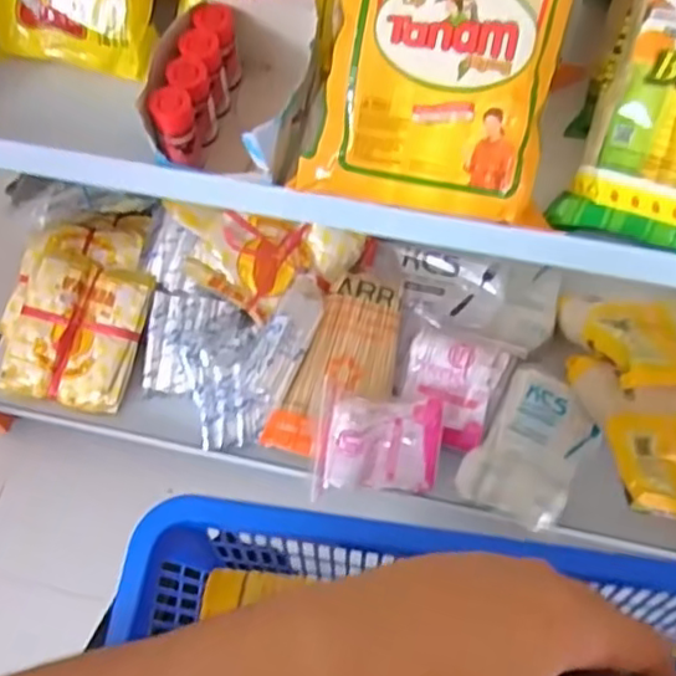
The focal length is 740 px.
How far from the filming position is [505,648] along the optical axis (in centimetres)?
24.4

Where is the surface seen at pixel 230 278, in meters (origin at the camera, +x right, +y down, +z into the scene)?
(-0.119, -0.065, 0.811)

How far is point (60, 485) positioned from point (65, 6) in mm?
623

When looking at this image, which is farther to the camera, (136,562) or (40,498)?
(40,498)

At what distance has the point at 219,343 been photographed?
0.82 meters

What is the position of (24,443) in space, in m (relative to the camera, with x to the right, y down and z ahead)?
(-0.395, 0.132, 0.914)

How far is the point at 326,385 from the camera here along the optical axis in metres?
0.78

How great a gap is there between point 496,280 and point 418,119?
0.45m

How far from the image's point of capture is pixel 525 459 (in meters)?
0.75

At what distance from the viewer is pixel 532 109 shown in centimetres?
39.1

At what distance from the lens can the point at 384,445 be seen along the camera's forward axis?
0.76 m

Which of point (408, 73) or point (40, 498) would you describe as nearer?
point (408, 73)

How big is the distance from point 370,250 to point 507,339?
0.20 m

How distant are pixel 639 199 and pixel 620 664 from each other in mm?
257

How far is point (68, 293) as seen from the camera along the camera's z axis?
0.85 metres

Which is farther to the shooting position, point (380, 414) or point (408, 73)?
point (380, 414)

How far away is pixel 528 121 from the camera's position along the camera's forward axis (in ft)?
1.28

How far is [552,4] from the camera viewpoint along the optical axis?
1.228 ft

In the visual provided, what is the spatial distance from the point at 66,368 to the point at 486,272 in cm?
48.8

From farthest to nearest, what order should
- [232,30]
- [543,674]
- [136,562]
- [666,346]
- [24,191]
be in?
1. [24,191]
2. [666,346]
3. [232,30]
4. [136,562]
5. [543,674]

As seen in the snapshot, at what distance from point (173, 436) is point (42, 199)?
0.30 m

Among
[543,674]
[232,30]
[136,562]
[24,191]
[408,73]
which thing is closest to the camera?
[543,674]

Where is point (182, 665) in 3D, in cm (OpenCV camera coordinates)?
(-5.4, 11.4, 25.2)
